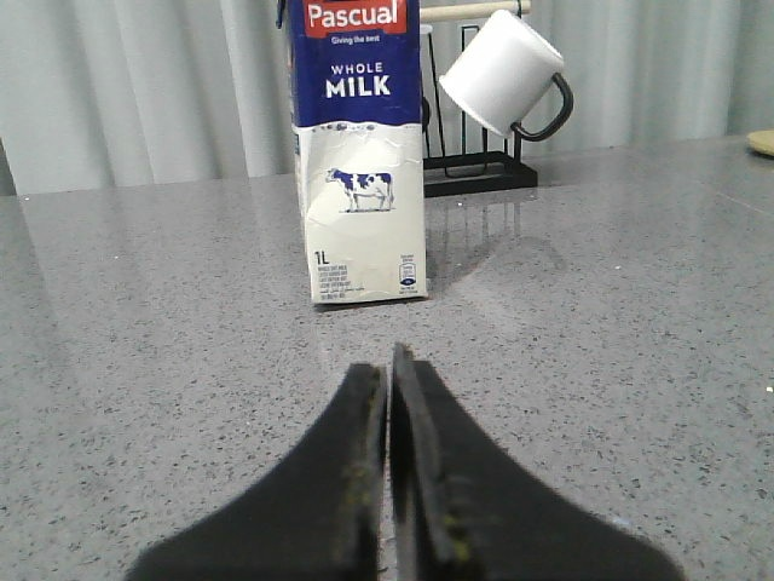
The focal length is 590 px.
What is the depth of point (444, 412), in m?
0.095
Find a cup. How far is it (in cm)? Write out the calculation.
Pixel: (509, 65)
Endpoints: (468, 45), (563, 123)
Span in pixels = sqrt((563 - 468)^2 + (123 - 45)^2) = 123 px
True span: about 11.5 cm
Depth = focal length * true span / span in pixels = 590 * 11.5 / 123 = 55.2 cm
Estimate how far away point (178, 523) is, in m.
0.215
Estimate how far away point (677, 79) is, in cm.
76.5
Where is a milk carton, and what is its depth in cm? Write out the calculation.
Pixel: (356, 84)
Endpoints: (295, 152), (421, 147)
Span in pixels = sqrt((421 - 295)^2 + (152 - 147)^2) = 126 px
True span: about 7.2 cm
Depth = focal length * true span / span in pixels = 590 * 7.2 / 126 = 33.7 cm
